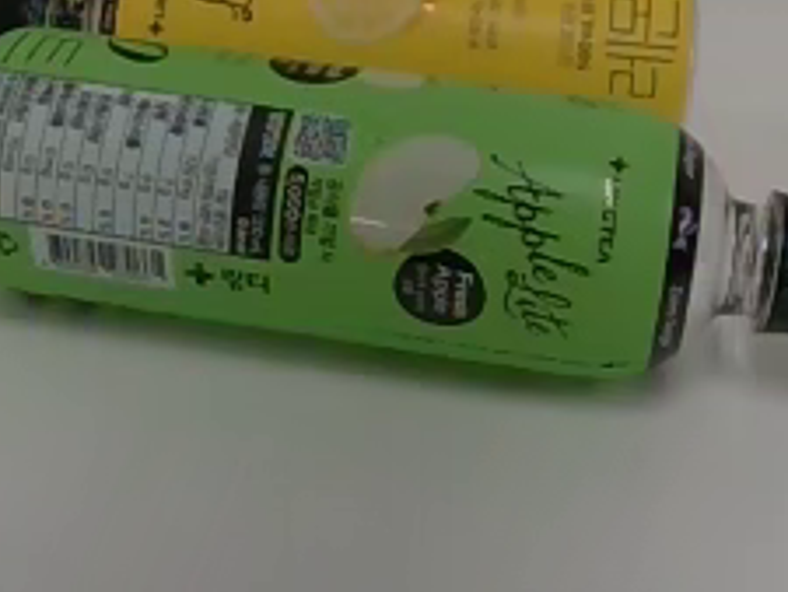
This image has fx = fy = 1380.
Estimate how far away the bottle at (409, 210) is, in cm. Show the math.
Physical size ≈ 5.9 cm
Opposite edges: (389, 344), (430, 81)
Apparent size = √((430 - 389)² + (344 - 81)²) = 266 px
Depth = focal length · physical size / apparent size = 1380 · 5.9 / 266 = 30.6 cm
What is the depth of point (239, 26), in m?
0.38
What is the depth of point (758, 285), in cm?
30.2
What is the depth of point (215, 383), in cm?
31.2
